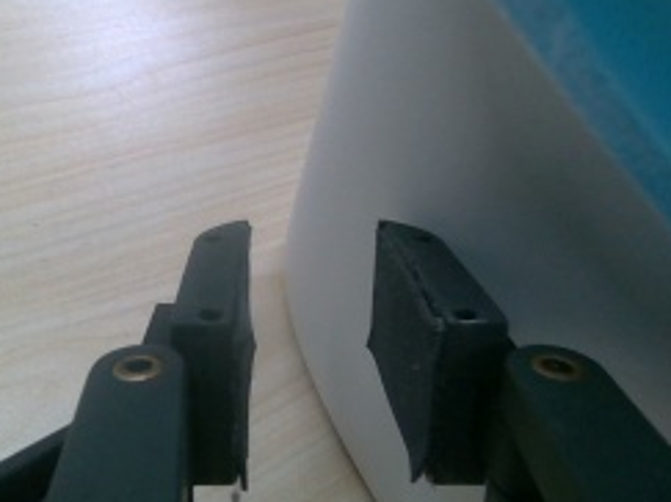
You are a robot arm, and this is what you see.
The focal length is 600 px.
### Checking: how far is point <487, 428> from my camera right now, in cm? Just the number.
8

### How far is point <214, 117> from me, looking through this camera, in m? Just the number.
0.24

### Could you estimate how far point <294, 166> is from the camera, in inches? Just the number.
9

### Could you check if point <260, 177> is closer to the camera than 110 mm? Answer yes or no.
No.

